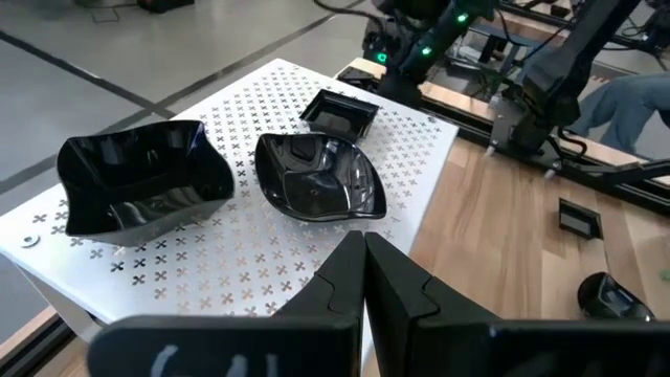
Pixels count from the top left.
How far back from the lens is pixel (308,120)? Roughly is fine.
304 mm
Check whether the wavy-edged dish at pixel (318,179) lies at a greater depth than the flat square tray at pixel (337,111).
no
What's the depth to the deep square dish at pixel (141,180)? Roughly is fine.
234 mm
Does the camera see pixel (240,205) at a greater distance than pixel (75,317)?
no
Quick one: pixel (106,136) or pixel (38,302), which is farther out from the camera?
pixel (38,302)
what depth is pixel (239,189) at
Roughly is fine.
249 mm
